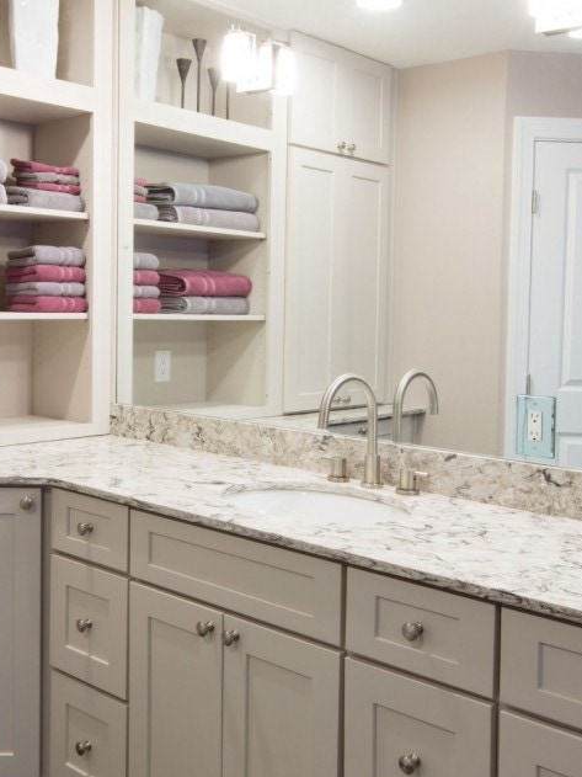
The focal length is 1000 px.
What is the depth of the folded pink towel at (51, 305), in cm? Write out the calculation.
Opposite edges: (6, 304), (87, 304)
Real size ≈ 23.1 cm
Size in pixels = 87 - 6 = 81 px
Depth = focal length × real size / size in pixels = 1000 × 23.1 / 81 = 285.2 cm
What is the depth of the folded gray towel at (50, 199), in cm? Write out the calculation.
Opposite edges: (6, 194), (84, 204)
Real size ≈ 21.7 cm
Size in pixels = √((84 - 6)² + (204 - 194)²) = 79 px
Depth = focal length × real size / size in pixels = 1000 × 21.7 / 79 = 274.7 cm
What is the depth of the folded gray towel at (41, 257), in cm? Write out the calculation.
Opposite edges: (7, 256), (86, 256)
Real size ≈ 22.3 cm
Size in pixels = 86 - 7 = 79 px
Depth = focal length × real size / size in pixels = 1000 × 22.3 / 79 = 282.3 cm
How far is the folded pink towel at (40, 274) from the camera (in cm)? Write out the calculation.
Opposite edges: (5, 273), (86, 273)
Real size ≈ 22.9 cm
Size in pixels = 86 - 5 = 81 px
Depth = focal length × real size / size in pixels = 1000 × 22.9 / 81 = 282.7 cm
